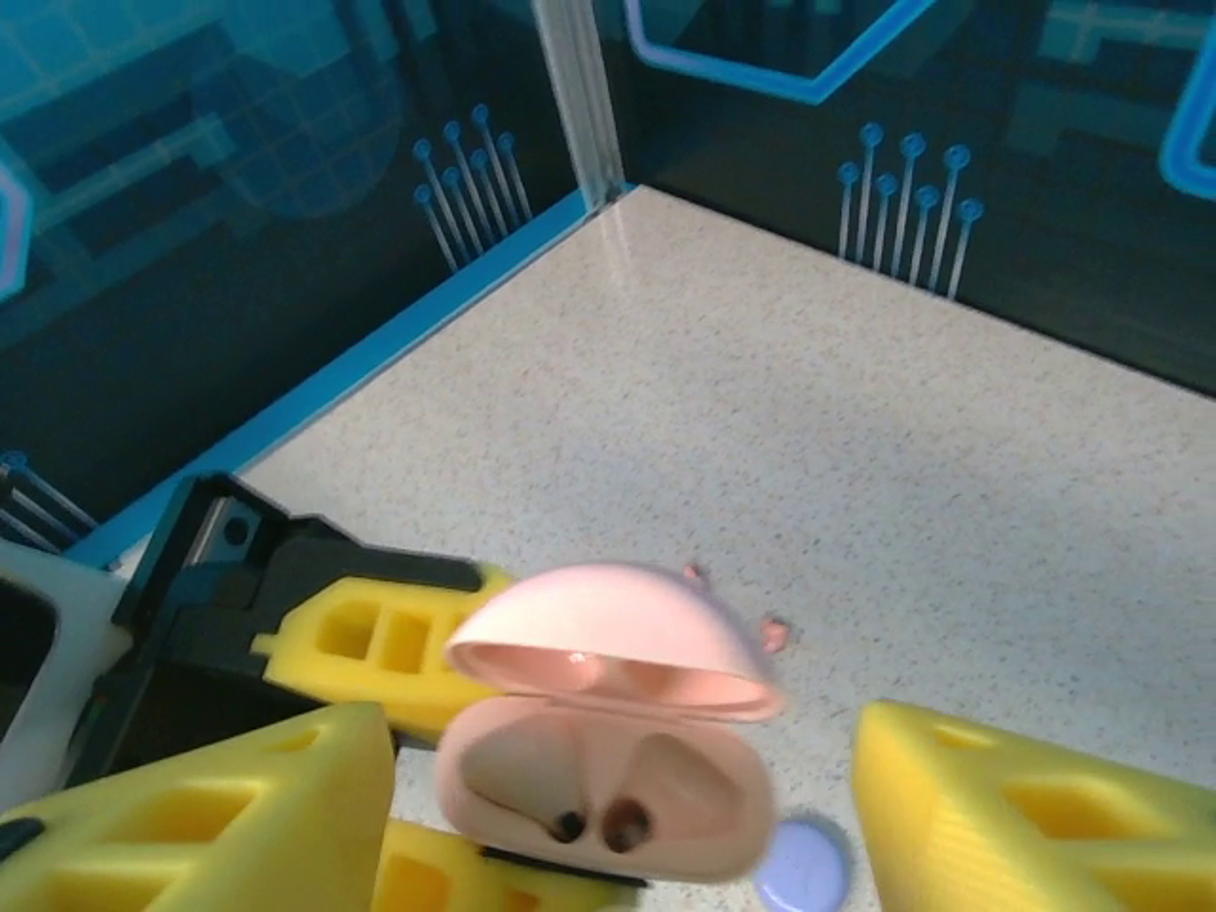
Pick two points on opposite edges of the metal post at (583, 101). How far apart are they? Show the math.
True span ≈ 5.8 cm
Opposite edges: (558, 107), (610, 96)
Span in the image = sqrt((610 - 558)^2 + (107 - 96)^2) = 53 px
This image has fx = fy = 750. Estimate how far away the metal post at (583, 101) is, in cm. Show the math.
Distance = focal length * true span / span in the image = 750 * 5.8 / 53 = 82.1 cm
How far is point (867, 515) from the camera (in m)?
0.52
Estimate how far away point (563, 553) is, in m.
0.55
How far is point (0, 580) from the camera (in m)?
0.11
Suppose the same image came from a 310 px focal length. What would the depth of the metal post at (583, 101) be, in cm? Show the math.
Distance = focal length * true span / span in the image = 310 * 5.8 / 53 = 33.9 cm
